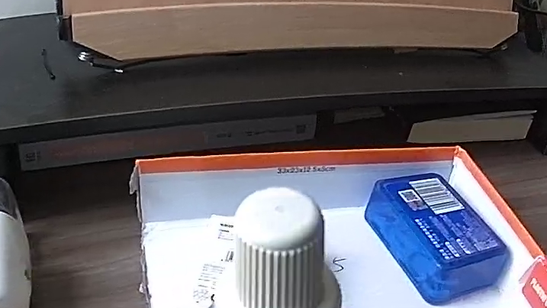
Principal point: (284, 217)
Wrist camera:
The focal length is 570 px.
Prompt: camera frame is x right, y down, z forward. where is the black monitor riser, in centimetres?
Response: (0.2, -8.3, 37.7)

